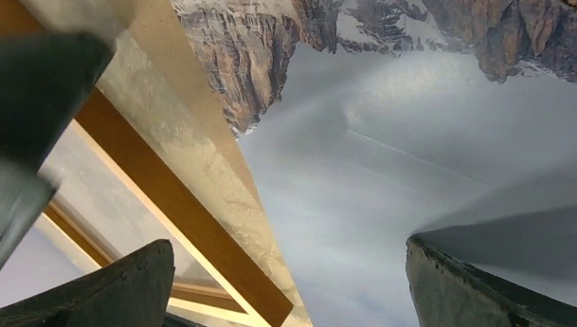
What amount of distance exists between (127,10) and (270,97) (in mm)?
61

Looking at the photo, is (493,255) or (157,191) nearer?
(493,255)

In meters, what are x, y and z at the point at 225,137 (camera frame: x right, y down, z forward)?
(-0.025, -0.010, 0.167)

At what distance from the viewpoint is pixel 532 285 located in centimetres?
12.3

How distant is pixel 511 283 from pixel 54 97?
15.5 cm

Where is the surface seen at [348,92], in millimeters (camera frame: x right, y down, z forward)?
(16, -20, 114)

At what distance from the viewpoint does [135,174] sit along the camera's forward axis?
21.8cm

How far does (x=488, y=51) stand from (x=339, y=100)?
43 mm

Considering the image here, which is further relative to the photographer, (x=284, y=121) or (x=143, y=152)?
(x=143, y=152)

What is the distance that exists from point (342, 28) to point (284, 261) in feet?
0.482

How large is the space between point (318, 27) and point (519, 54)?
0.153 ft

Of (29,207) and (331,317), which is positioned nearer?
(29,207)

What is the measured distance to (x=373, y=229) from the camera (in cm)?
15.1

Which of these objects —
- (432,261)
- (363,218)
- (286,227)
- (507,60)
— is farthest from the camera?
(286,227)

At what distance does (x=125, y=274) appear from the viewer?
10.4 cm

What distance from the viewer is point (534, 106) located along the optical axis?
3.42 inches

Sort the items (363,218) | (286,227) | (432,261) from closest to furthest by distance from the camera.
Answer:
(432,261)
(363,218)
(286,227)

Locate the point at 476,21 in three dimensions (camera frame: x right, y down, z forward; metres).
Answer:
(0.038, -0.029, 0.083)

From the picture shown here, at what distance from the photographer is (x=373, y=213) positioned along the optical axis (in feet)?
0.475

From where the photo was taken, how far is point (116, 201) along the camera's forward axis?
12.71 inches

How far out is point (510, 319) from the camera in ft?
0.253

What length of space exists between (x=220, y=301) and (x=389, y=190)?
213 mm

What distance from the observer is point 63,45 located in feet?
0.458
